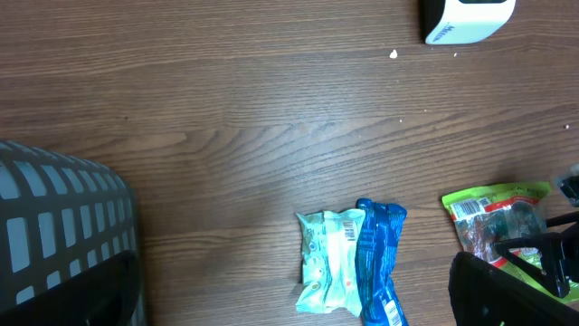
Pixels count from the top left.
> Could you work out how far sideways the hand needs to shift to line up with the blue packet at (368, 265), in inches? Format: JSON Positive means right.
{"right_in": 4}
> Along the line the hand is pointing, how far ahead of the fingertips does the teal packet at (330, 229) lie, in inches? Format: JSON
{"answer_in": 8}
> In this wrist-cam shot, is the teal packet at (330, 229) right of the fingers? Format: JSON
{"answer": true}
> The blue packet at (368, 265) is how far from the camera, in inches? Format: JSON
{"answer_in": 14}
